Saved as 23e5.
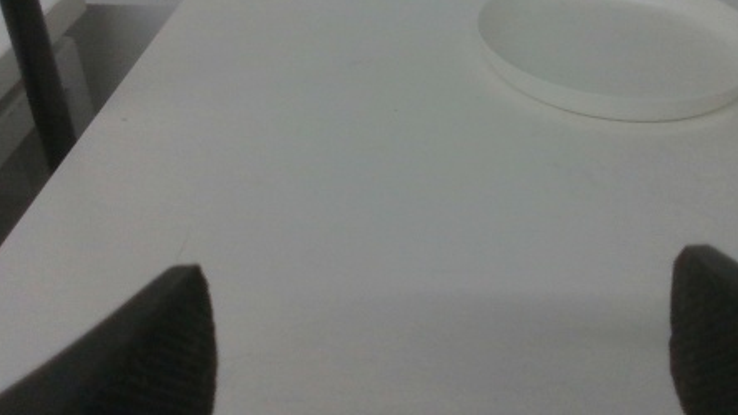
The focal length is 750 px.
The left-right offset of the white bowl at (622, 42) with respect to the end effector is 0.133 metres to the right.
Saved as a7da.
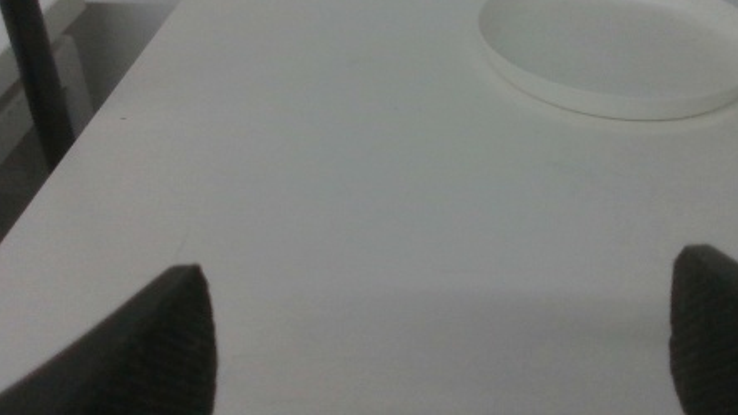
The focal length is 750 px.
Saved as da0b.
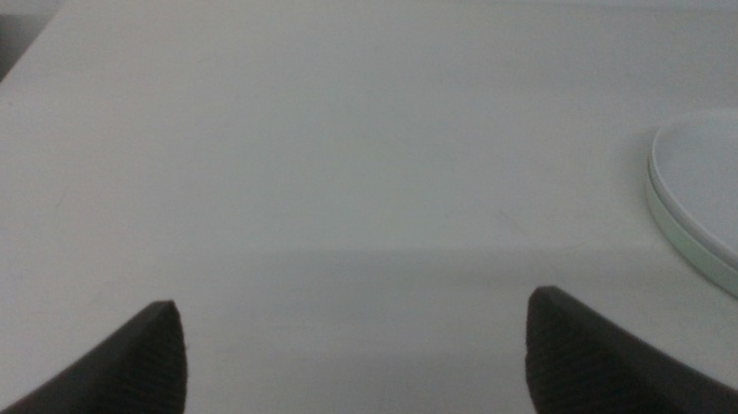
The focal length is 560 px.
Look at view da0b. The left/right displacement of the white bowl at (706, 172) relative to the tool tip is 0.239 metres to the right.
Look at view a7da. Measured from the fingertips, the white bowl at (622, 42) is 0.426 metres away.
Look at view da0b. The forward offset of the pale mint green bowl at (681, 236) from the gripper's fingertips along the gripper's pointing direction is 0.174 metres.
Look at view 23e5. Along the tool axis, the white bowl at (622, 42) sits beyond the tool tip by 0.401 metres.
